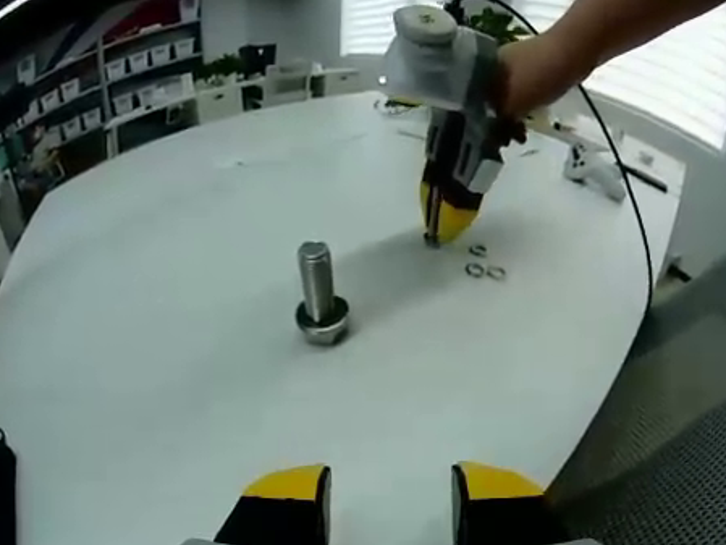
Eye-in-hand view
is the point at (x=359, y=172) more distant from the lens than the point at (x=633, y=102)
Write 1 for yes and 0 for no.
0
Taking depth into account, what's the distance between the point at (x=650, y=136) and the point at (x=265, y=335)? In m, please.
2.494 meters
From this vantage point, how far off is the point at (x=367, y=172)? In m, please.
0.481 meters
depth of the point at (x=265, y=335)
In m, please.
0.234 meters
